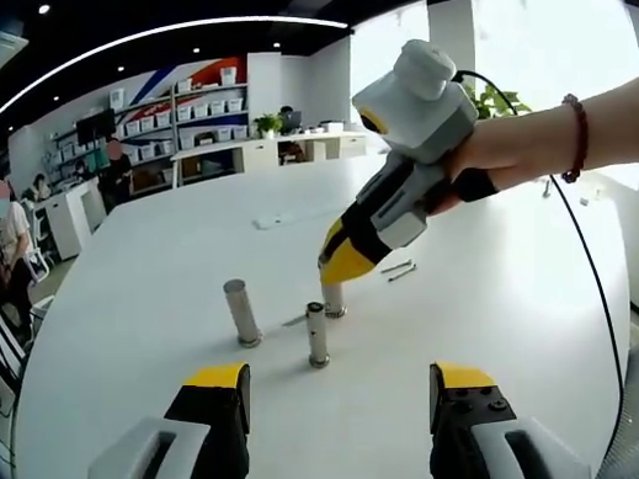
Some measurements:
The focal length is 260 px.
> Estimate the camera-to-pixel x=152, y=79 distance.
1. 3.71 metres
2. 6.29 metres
1.
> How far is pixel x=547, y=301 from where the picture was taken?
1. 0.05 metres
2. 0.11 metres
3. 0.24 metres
3.
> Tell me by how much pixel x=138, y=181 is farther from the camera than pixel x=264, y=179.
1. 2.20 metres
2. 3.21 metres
2.
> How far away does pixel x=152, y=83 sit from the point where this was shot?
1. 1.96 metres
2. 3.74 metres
2.
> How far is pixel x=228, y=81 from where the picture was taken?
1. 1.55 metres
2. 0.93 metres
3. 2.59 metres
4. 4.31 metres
4.
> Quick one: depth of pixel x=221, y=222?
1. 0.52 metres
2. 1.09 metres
1.
